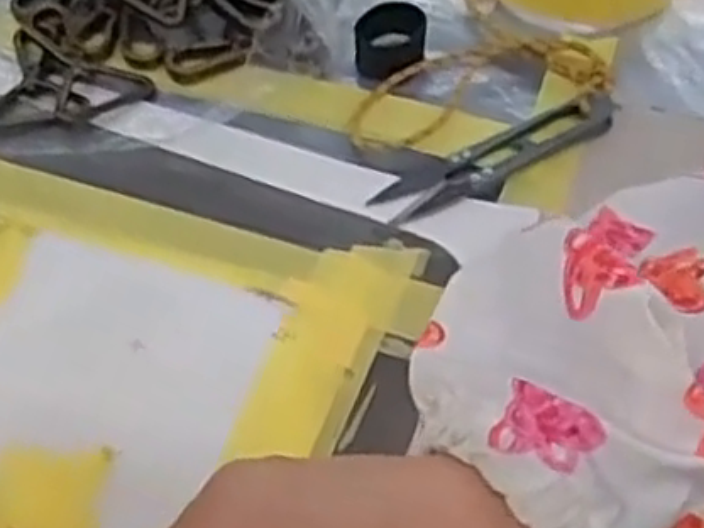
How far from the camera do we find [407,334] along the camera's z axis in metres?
0.364

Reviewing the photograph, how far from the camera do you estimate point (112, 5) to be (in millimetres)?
473

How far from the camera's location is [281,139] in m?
0.430

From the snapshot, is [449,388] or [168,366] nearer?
[449,388]

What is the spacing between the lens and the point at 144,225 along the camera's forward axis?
40.0cm

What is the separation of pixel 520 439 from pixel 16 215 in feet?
0.756

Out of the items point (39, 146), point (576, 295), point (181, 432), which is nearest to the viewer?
point (576, 295)

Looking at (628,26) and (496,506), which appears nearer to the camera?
(496,506)

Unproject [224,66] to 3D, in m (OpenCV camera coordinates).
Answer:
(-0.053, -0.082, 0.455)

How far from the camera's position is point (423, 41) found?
1.496 ft

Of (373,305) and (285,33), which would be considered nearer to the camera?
(373,305)

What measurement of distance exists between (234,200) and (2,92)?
0.118m

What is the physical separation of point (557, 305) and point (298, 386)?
10.8cm

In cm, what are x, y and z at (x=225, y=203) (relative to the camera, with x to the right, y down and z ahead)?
(-4.7, -2.2, 40.6)

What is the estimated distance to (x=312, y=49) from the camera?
453 mm

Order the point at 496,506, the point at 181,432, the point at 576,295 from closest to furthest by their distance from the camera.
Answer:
the point at 496,506
the point at 576,295
the point at 181,432

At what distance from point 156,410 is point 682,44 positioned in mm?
267

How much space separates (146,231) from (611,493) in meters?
0.209

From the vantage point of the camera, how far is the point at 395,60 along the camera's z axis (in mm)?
447

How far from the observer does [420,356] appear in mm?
294

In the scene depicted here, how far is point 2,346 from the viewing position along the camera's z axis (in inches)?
14.64

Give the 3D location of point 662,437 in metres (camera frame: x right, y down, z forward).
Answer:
(0.075, 0.042, 0.256)

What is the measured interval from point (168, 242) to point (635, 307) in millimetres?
188
